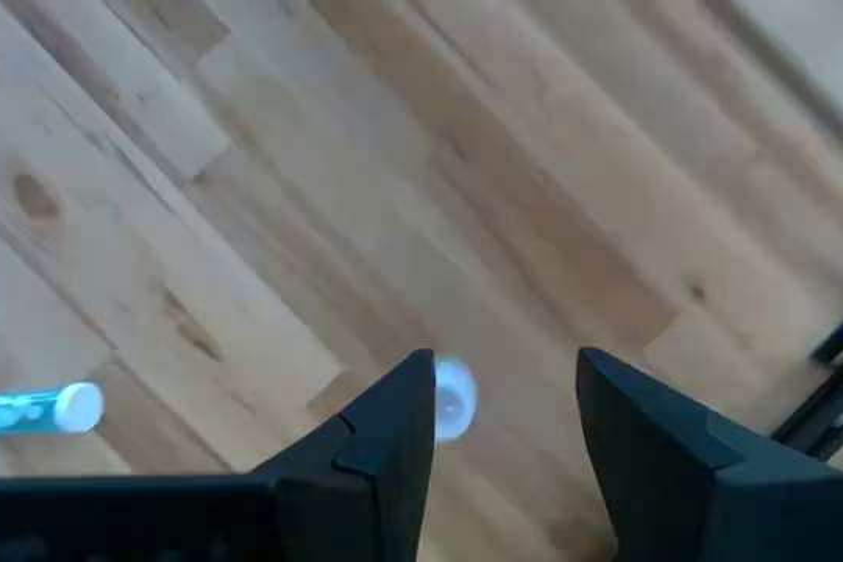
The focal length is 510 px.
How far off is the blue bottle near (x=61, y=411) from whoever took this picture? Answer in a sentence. From the viewpoint of this photo, the blue bottle near (x=61, y=411) is 0.272 meters away.
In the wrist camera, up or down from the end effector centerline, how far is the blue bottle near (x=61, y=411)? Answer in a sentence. To bring the jaws onto the blue bottle near (x=61, y=411) vertically in the wrist view, the gripper should travel 0.106 meters down.
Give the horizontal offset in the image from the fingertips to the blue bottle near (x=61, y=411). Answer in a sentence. Relative to the jaws, the side-to-side position of the blue bottle near (x=61, y=411) is 0.231 meters left.
